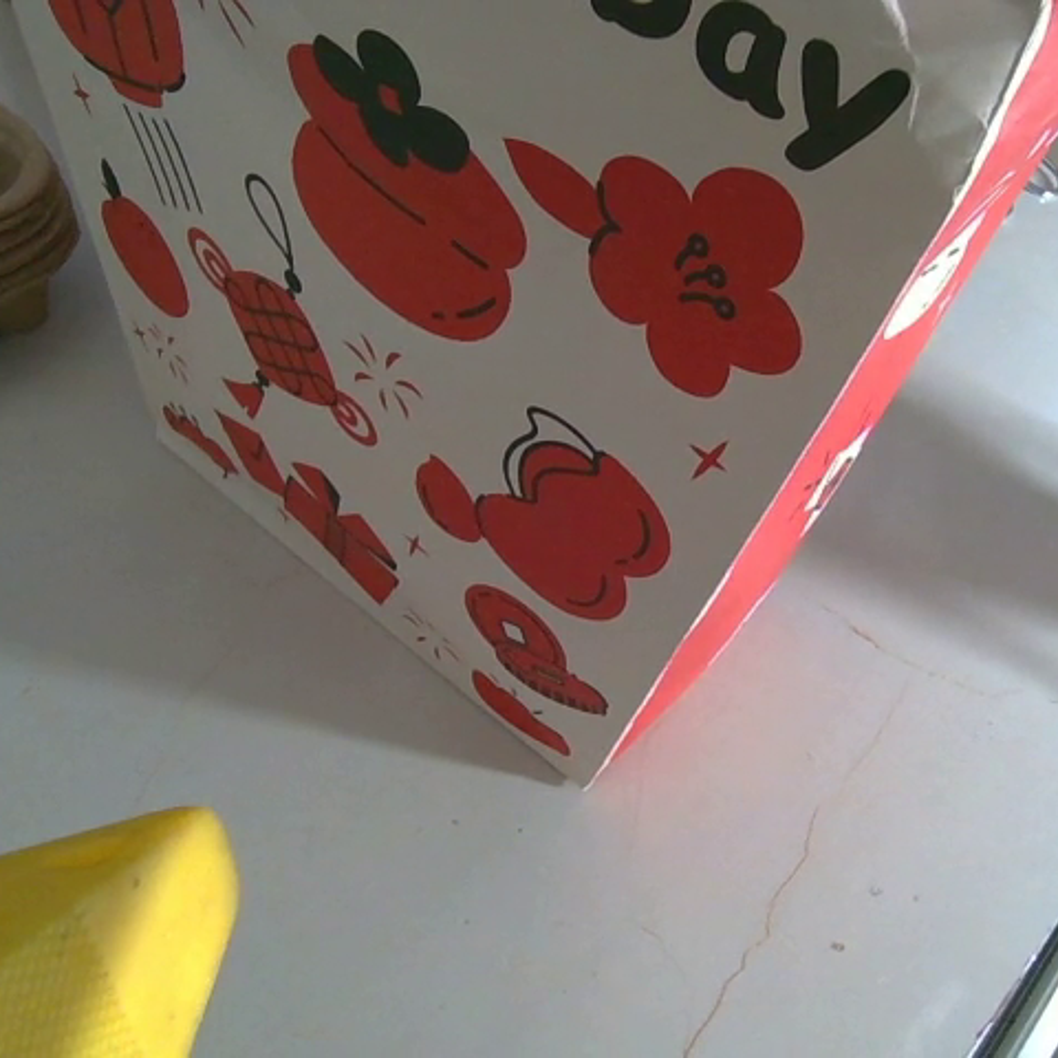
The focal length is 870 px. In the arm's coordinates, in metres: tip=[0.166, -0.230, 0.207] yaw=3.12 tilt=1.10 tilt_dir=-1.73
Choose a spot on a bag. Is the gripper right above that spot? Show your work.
Bag: at (545, 298)
Spot straight below the gripper: (481, 1039)
Error right in the image ≈ -0.016 m (measured parallel to the ground, though from here the point appears right of the landing spot)
Error up in the image ≈ 0.099 m
Image right, in the arm's axes = (cos(yaw), sin(yaw)) = (cos(3.12), sin(3.12)) = (-1.000, 0.022)
Image up, in the arm's axes = (-sin(yaw), cos(yaw)) = (-0.022, -1.000)
Move = error right * image right + error up * image up = -0.016 * (-1.000, 0.022) + 0.099 * (-0.022, -1.000) = (0.014, -0.099) m
Goal = tip + move = (0.166, -0.230) + (0.014, -0.099) = (0.180, -0.329) m
Length of the move = sqrt(0.014^2 + (-0.099)^2) = 0.100 m
Lined up (within 0.02 m)? 0.100 >= 0.02, so no
